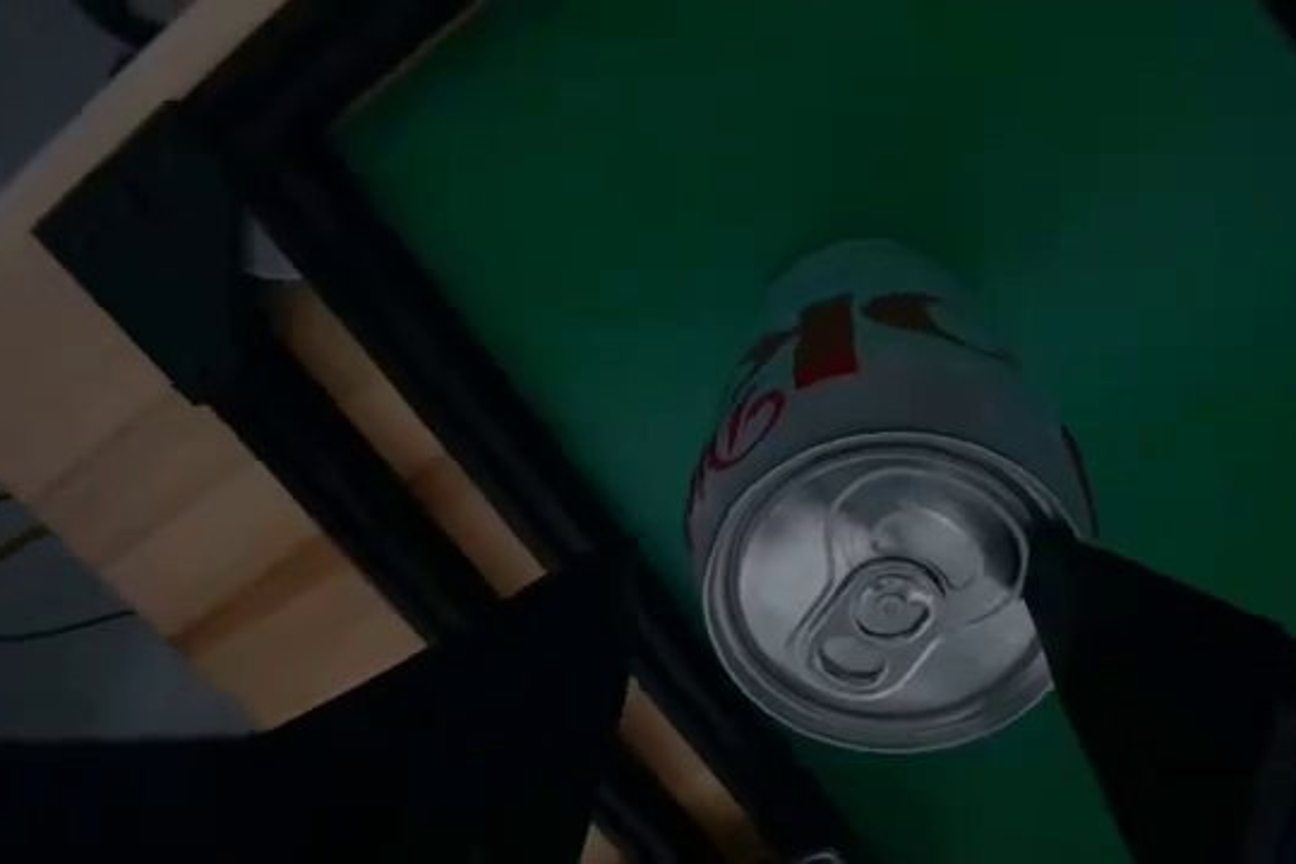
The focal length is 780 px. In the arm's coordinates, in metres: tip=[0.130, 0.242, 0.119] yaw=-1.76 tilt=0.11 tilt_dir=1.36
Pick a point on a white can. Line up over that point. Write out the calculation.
White can: pixel (889, 459)
Spot straight below the gripper: (831, 576)
Gap right in the picture ≈ 0.007 m
Gap up in the picture ≈ 0.018 m
Picture right, in the arm's axes = (cos(yaw), sin(yaw)) = (cos(-1.76), sin(-1.76)) = (-0.188, -0.982)
Picture up, in the arm's axes = (-sin(yaw), cos(yaw)) = (0.982, -0.188)
Move = gap right · picture right + gap up · picture up = 0.007 · (-0.188, -0.982) + 0.018 · (0.982, -0.188) = (0.016, -0.010) m
Goal = tip + move = (0.130, 0.242) + (0.016, -0.010) = (0.146, 0.232) m
Distance to move = √(0.016² + (-0.010)²) = 0.019 m
Lined up before the move (within 0.02 m)? 0.019 < 0.02, so yes
